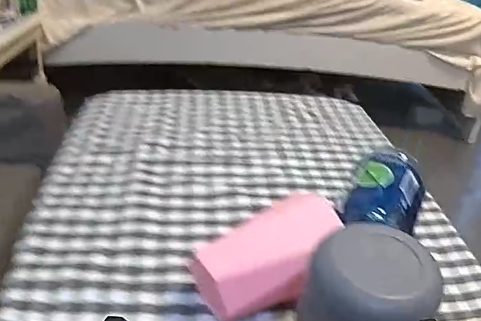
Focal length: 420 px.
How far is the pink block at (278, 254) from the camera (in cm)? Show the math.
Actual span ≈ 10.4 cm
Edge pixels: (203, 297), (340, 220)
Apparent span = √((340 − 203)² + (297 − 220)²) = 157 px
Distance from the camera = focal length × actual span / apparent span = 420 × 10.4 / 157 = 27.8 cm
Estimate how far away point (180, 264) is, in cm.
31.7
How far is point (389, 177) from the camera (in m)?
0.33
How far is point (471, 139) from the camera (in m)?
1.78
